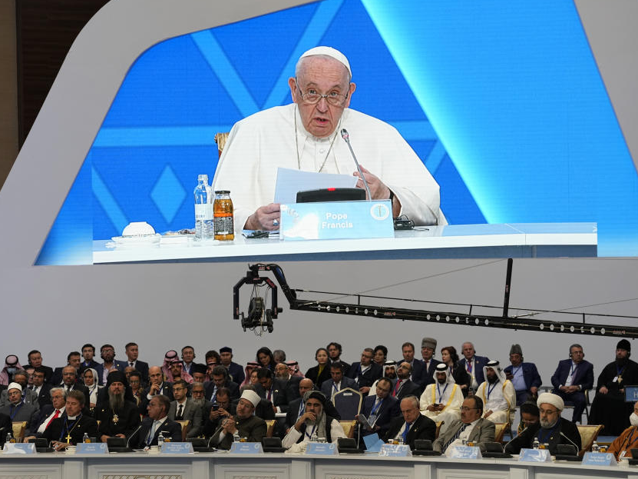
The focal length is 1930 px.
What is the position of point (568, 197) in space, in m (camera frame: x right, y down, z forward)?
(2.83, -0.48, 21.88)

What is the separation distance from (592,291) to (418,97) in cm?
296

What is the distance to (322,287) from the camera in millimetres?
22032

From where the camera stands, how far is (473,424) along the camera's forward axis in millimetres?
14148

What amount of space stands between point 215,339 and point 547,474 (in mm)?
10879

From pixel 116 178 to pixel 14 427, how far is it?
22.7 ft

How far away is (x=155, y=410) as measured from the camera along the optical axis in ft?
48.4

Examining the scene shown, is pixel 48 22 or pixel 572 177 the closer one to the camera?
pixel 572 177

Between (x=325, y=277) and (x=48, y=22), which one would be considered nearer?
(x=325, y=277)

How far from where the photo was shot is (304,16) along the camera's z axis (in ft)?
73.0

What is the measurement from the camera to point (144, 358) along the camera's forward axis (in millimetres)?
22312

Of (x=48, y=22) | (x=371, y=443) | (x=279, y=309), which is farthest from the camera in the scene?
(x=48, y=22)

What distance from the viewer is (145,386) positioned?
18.3 meters

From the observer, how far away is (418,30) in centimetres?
2211

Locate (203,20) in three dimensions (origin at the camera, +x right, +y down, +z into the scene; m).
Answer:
(-1.36, -2.56, 22.57)

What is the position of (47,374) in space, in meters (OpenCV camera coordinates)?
(-2.84, 1.41, 20.12)

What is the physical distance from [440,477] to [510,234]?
9.83 m

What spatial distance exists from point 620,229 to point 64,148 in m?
6.52

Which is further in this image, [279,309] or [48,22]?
[48,22]

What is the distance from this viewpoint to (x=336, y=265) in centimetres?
2200

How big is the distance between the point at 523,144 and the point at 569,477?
10.9 metres

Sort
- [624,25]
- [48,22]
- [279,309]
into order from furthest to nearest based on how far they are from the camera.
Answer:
1. [48,22]
2. [624,25]
3. [279,309]

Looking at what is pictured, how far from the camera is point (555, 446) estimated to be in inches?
512
